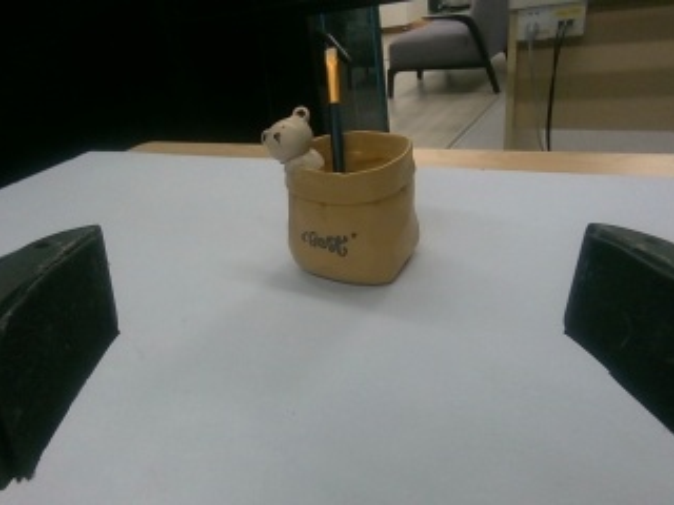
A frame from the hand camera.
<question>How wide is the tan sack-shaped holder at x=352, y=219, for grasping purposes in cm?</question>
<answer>The width of the tan sack-shaped holder at x=352, y=219 is 7.5 cm.</answer>
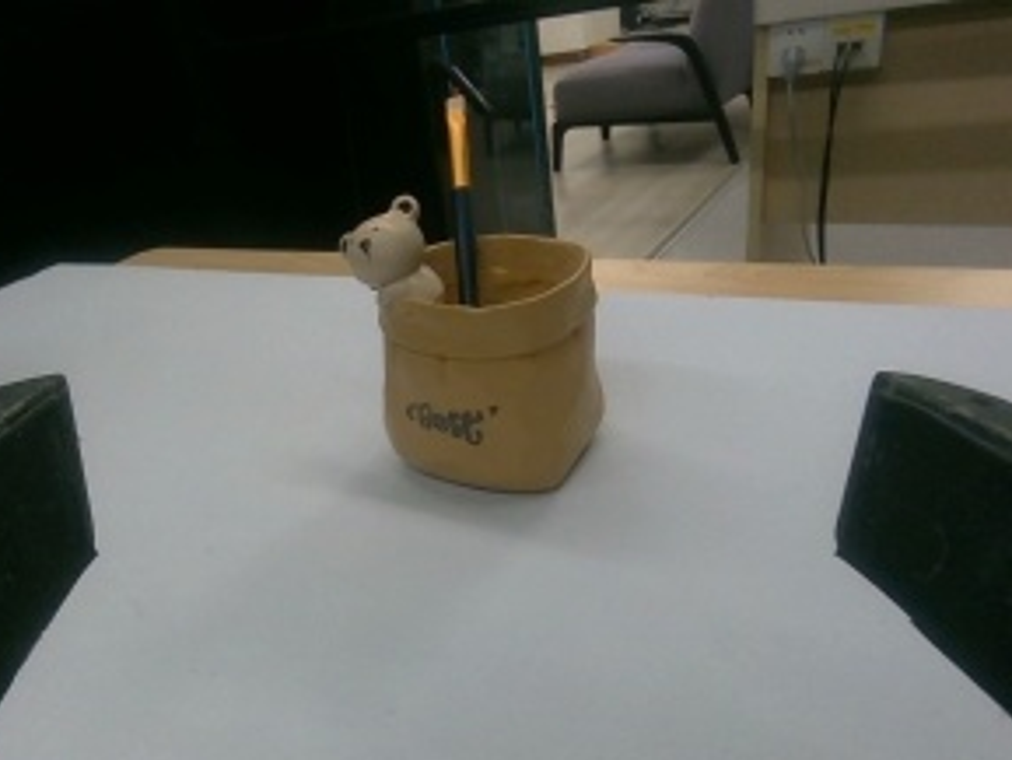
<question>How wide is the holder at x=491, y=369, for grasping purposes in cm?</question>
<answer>The width of the holder at x=491, y=369 is 7.4 cm.</answer>
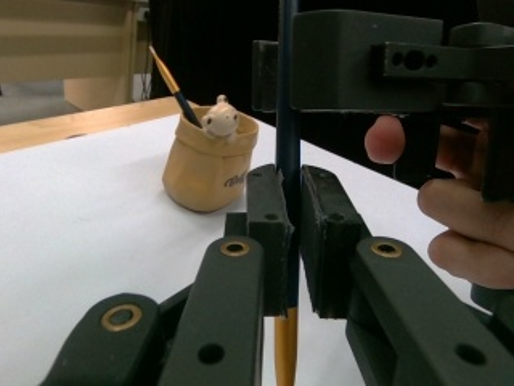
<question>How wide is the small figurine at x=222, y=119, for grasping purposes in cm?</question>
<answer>The width of the small figurine at x=222, y=119 is 2.5 cm.</answer>
